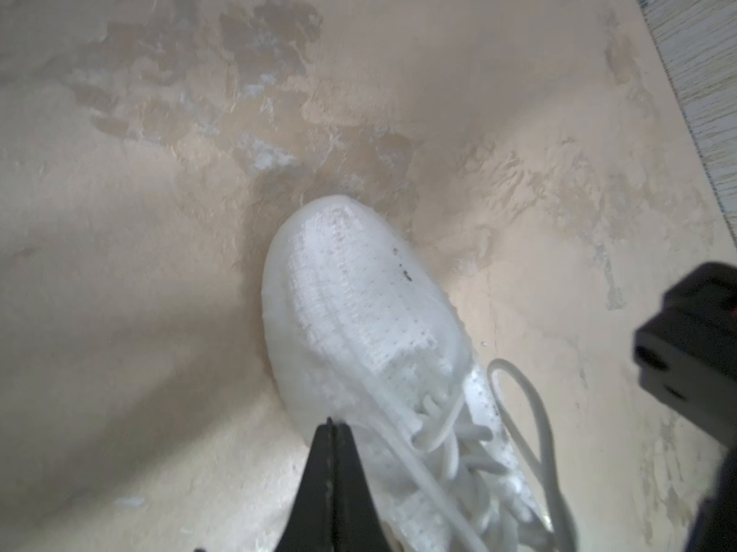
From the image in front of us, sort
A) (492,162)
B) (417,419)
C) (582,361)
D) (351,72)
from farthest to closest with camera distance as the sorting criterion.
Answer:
(582,361), (492,162), (351,72), (417,419)

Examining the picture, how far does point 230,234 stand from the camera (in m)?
0.130

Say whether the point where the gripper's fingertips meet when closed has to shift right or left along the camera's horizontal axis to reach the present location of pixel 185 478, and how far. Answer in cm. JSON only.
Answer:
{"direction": "left", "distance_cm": 5.8}

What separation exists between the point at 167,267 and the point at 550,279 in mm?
252

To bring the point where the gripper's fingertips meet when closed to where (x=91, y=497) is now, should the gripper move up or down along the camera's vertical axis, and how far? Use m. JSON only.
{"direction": "down", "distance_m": 0.023}

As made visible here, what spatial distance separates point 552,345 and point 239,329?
0.716 feet

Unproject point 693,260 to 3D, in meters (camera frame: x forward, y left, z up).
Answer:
(0.392, -0.363, 0.018)

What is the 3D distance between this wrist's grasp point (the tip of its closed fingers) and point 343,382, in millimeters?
22

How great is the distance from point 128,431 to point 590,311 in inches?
12.30

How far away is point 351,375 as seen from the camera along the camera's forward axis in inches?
4.47

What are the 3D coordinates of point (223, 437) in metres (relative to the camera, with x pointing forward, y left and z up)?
(0.121, 0.059, -0.061)

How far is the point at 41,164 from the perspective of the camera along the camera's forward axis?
9.8cm

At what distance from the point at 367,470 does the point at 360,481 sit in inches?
2.00

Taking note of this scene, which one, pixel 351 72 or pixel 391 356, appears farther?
pixel 351 72

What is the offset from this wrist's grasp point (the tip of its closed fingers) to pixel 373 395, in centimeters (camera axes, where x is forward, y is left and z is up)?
(1.9, -1.3, 0.8)

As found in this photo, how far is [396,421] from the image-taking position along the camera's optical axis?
11.4cm

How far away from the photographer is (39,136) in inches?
3.86

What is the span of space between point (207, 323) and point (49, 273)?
0.055 meters

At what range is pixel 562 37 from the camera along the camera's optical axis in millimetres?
306

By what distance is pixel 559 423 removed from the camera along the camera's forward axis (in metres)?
0.233

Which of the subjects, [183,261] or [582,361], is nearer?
[183,261]

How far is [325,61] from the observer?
16.6 centimetres

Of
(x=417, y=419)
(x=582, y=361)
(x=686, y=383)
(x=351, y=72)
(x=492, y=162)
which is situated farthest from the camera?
(x=582, y=361)

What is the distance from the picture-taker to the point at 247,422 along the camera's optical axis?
0.126 metres

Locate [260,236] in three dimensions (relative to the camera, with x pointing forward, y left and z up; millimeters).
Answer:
(137, 50, 17)

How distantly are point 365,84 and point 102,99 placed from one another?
130mm

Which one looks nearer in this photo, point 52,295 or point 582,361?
point 52,295
